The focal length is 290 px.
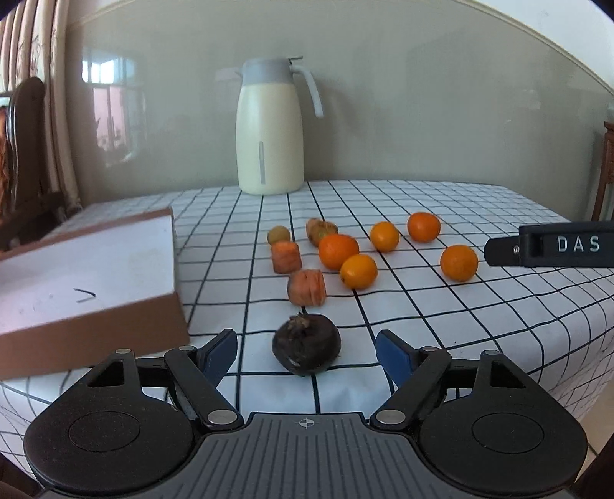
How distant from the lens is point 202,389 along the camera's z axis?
0.071 metres

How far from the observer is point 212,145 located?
603 millimetres

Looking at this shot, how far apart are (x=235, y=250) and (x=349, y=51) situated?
1.788 ft

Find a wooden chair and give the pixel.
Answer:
[23,161]

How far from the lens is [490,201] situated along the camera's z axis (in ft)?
1.728

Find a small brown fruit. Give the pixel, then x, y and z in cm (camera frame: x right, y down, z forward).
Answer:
[278,234], at (-3.2, -3.5, 32.4)

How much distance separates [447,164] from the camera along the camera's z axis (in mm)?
668

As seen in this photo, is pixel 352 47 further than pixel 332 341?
Yes

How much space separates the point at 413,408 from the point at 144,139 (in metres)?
0.746

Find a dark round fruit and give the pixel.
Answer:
(306, 348)

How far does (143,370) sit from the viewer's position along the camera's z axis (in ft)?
0.261

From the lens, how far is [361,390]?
163mm

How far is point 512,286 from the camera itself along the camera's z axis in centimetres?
24.9

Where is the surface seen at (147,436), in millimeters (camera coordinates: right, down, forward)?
(-35, 38, 48)

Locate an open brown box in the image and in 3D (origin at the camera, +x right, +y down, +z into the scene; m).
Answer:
(88, 269), at (-0.277, 0.005, 0.288)

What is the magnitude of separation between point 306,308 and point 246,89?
0.439 meters

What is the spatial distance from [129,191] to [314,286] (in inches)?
25.59

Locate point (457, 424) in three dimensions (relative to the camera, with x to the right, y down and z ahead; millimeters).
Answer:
(35, 37, 53)

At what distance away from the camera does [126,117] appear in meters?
0.536

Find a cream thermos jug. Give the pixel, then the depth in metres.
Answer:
(269,131), 0.478 metres

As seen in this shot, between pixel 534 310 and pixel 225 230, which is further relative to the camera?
pixel 225 230

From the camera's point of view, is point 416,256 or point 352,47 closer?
point 416,256
